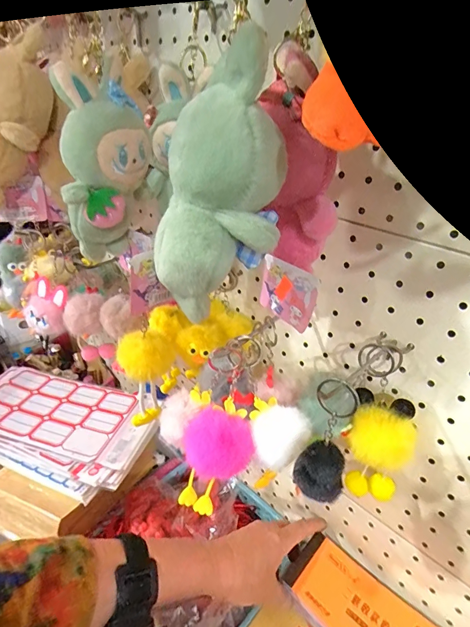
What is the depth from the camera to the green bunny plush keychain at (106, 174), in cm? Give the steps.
Edge pixels: (103, 69), (123, 253)
Physical span parallel to the image plane: about 16.2 cm
Apparent span = sqrt((123 - 103)^2 + (253 - 69)^2) = 185 px
Focal length: about 380 px
Depth = focal length * physical span / apparent span = 380 * 16.2 / 185 = 33.3 cm
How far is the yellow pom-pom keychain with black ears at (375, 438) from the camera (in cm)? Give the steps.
Edge pixels: (362, 388), (362, 497)
Physical span parallel to the image plane: about 9.9 cm
Apparent span = 497 - 388 = 109 px
Depth = focal length * physical span / apparent span = 380 * 9.9 / 109 = 34.5 cm
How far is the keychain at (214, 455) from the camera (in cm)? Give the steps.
Edge pixels: (209, 405), (209, 516)
Physical span parallel to the image plane: about 9.4 cm
Apparent span = 516 - 405 = 111 px
Depth = focal length * physical span / apparent span = 380 * 9.4 / 111 = 32.2 cm
